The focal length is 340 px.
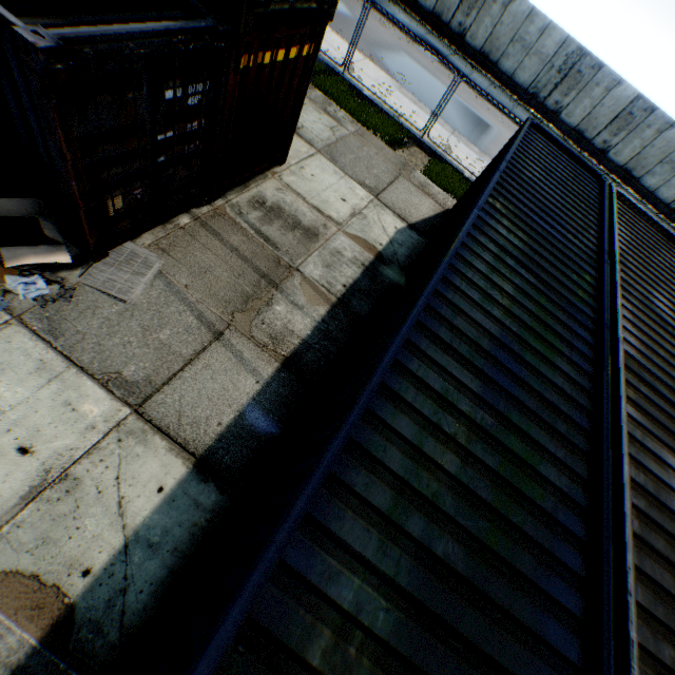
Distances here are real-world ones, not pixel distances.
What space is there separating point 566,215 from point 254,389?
6739 mm

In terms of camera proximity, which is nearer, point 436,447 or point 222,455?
point 436,447

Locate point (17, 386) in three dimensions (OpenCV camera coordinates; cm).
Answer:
(-404, 62, 426)

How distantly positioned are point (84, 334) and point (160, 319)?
101cm

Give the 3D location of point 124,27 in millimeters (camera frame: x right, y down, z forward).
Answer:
(-2327, -3389, 3695)

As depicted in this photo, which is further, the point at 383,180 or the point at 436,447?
the point at 383,180

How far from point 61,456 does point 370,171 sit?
9.78 meters

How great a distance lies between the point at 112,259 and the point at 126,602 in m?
4.79

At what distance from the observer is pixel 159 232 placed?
6172 millimetres

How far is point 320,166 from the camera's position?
9.18 m

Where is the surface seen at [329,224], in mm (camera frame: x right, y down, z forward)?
(-191, -2743, 8164)

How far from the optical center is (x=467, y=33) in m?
20.1

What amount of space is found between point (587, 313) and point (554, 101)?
73.5 ft

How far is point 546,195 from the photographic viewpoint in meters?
6.64

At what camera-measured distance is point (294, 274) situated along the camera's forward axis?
22.8 feet

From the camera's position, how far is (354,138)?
419 inches

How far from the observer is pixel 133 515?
4.10 meters

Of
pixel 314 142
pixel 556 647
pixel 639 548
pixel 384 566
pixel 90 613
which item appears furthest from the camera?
pixel 314 142

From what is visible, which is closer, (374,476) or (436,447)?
(374,476)

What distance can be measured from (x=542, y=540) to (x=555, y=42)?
2601 cm

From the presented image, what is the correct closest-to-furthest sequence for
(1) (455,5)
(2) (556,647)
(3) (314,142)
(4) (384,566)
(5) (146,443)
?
(4) (384,566) → (2) (556,647) → (5) (146,443) → (3) (314,142) → (1) (455,5)

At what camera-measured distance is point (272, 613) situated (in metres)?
1.86

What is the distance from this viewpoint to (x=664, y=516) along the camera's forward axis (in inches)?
139
